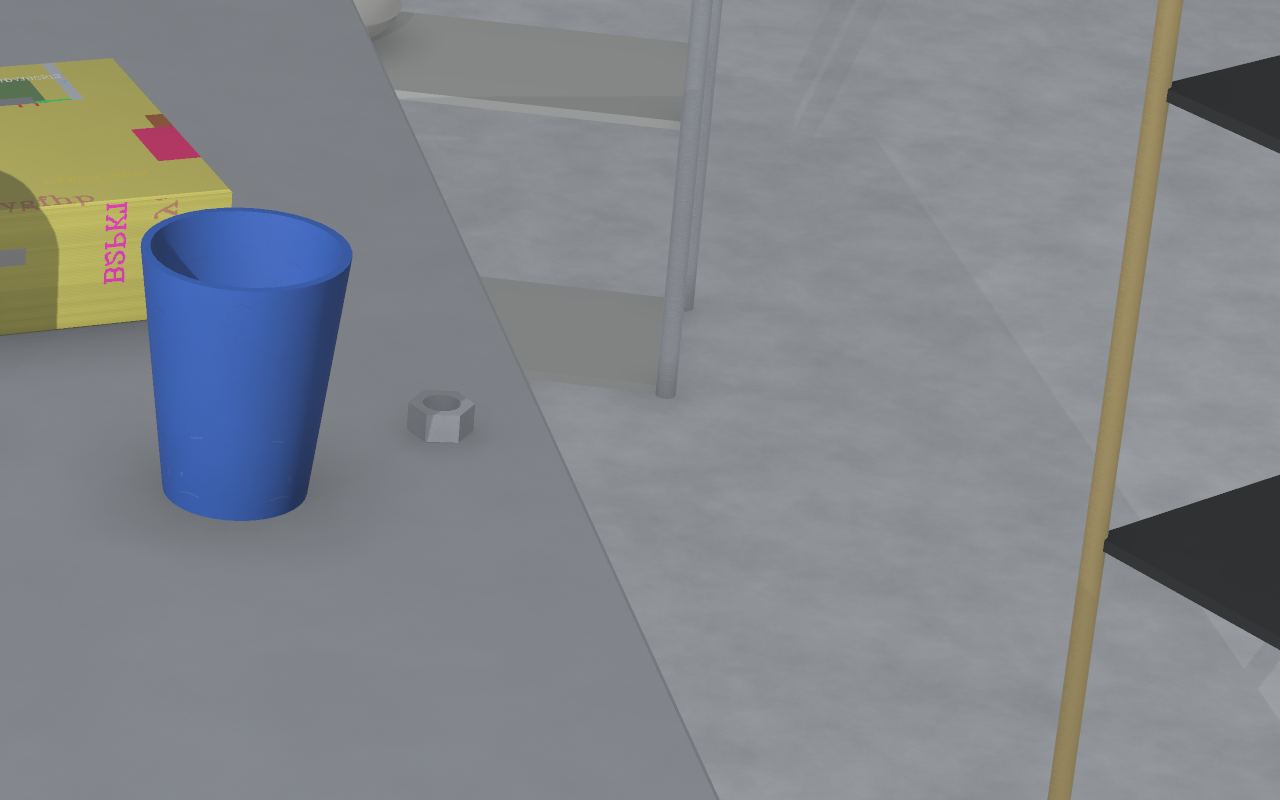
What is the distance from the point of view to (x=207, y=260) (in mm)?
1449

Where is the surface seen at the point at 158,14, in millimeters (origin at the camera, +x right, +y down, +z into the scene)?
(-196, -157, 1841)

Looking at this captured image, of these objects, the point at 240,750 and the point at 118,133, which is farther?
the point at 118,133

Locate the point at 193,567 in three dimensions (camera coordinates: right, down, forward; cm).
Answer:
(-13.8, 5.2, 140.4)

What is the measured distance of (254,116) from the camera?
174.8cm

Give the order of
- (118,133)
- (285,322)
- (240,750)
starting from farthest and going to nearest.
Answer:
(118,133), (285,322), (240,750)

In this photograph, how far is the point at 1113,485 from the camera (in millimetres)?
2551

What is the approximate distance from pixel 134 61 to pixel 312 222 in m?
0.368

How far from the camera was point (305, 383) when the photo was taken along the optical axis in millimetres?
1419

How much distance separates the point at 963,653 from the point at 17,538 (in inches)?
65.84

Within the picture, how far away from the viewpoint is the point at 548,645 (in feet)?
4.518

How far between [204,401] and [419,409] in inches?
4.12

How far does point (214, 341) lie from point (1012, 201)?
2408 mm

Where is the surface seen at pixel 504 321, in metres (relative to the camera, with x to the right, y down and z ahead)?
(-0.103, -0.060, 3.442)

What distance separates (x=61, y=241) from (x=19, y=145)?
5.6cm

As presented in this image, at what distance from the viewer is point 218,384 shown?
55.48 inches

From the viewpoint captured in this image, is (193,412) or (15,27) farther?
(15,27)

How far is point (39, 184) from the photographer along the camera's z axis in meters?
1.546

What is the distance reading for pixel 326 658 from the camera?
135.8cm

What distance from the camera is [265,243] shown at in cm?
145.1

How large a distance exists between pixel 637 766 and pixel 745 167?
8.166 ft

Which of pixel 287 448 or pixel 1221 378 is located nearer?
pixel 287 448

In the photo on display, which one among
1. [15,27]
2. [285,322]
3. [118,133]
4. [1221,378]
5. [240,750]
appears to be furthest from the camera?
[1221,378]
